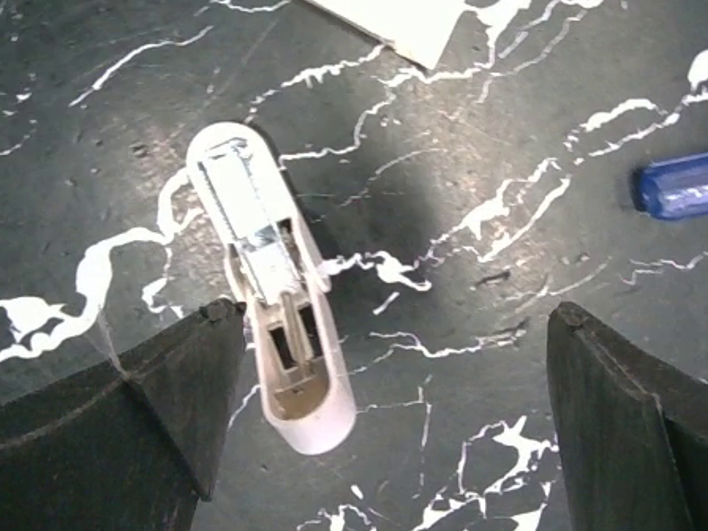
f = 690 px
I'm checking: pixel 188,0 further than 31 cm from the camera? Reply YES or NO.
NO.
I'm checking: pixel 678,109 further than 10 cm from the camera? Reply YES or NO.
YES.
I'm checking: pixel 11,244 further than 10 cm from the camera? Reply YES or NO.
YES.
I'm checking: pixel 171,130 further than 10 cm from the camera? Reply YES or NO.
YES.
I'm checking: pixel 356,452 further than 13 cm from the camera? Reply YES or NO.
YES.
